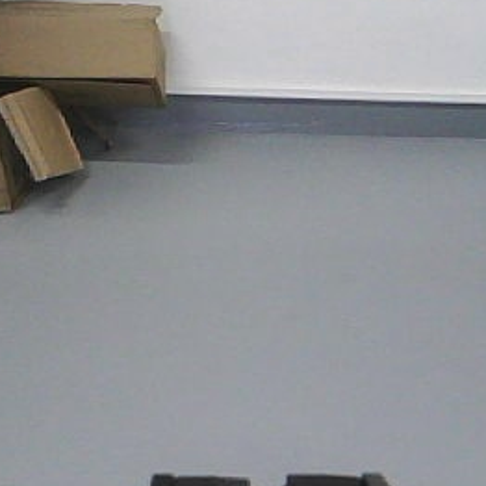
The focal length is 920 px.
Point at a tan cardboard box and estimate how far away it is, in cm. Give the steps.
Location: (95, 54)
Opposite edges: (60, 2), (60, 101)
Size in the image = 101 - 2 = 99 px
True size ≈ 25.5 cm
Depth = focal length · true size / size in the image = 920 · 25.5 / 99 = 237.0 cm
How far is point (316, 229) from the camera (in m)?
2.163
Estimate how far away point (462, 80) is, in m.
2.569
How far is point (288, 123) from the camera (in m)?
2.642
